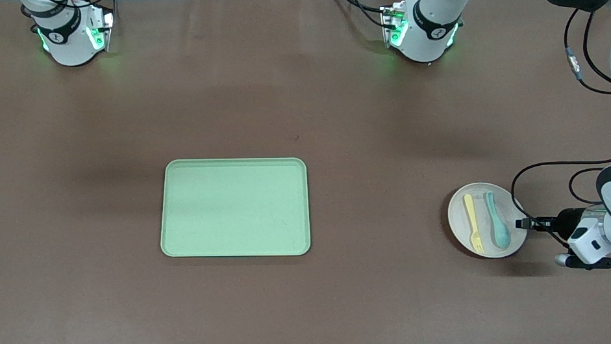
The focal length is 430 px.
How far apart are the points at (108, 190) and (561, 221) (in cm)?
109.4
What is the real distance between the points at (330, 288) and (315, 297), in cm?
4.6
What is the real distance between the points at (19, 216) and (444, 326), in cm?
111.0
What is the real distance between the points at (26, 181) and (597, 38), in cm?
174.2
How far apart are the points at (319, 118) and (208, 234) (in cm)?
45.9
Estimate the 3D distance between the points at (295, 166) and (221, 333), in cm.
47.5
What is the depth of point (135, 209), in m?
1.14
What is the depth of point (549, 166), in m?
1.16
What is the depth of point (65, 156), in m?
1.20
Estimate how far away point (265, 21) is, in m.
1.34
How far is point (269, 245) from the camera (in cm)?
109.3
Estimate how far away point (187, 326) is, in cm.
102.9
